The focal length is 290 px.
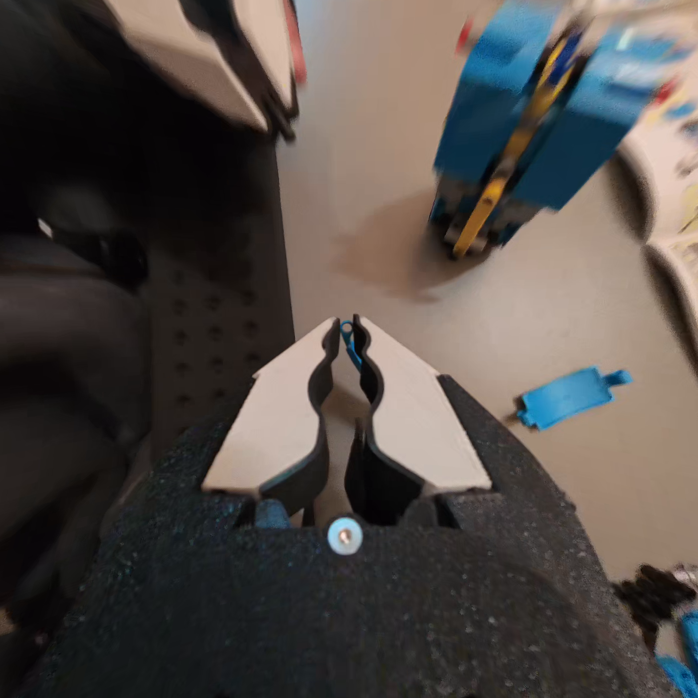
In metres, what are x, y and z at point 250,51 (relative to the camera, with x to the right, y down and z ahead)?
(-0.033, -0.099, 0.097)

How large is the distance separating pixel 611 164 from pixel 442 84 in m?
0.144

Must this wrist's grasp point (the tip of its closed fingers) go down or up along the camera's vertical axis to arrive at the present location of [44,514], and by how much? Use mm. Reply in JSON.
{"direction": "down", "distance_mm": 107}

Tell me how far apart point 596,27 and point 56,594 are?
62.2 cm

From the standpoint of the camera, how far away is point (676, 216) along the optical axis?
7.72 inches

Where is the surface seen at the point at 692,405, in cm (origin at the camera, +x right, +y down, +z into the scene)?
(21.8, 3.6, 18.6)

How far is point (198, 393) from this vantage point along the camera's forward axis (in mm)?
191

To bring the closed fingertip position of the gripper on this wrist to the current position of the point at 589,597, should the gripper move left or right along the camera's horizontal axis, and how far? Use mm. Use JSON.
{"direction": "right", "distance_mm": 40}

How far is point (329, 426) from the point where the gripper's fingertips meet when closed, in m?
0.085

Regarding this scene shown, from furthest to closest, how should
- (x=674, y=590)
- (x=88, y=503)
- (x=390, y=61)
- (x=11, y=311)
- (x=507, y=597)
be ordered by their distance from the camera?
(x=390, y=61) > (x=88, y=503) > (x=674, y=590) > (x=11, y=311) > (x=507, y=597)

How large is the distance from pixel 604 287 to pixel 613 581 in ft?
0.603

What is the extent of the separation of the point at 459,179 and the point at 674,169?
0.563 ft

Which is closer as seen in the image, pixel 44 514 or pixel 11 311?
pixel 11 311

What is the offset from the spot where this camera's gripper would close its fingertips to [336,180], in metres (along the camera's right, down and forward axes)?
(-0.009, -0.118, 0.080)

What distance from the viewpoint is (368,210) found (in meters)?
0.226

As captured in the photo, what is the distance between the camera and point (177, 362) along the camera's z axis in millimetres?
195

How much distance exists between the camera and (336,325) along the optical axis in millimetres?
125

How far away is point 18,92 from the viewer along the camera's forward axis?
14.2cm

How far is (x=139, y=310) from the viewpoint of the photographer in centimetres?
21.4

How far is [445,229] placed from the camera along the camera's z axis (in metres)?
0.219

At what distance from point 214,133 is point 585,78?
0.757ft

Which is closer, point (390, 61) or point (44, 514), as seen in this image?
point (44, 514)

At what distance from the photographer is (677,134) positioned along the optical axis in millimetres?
200

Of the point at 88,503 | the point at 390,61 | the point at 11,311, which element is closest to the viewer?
the point at 11,311

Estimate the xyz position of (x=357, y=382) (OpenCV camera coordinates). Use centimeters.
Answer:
(0.6, 2.3, 20.5)

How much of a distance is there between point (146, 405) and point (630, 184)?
382mm
